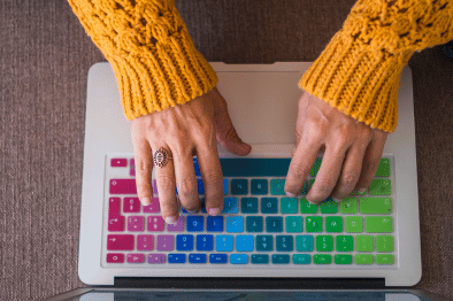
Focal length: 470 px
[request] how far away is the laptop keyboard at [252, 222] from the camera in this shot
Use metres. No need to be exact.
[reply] 0.45
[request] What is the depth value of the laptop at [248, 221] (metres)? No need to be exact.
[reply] 0.45
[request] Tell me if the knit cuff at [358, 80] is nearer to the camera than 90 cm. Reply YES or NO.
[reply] YES
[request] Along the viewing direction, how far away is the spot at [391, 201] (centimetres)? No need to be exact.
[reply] 46
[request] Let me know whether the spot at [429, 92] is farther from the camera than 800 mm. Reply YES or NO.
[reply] NO
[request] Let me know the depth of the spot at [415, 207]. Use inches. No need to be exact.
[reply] 18
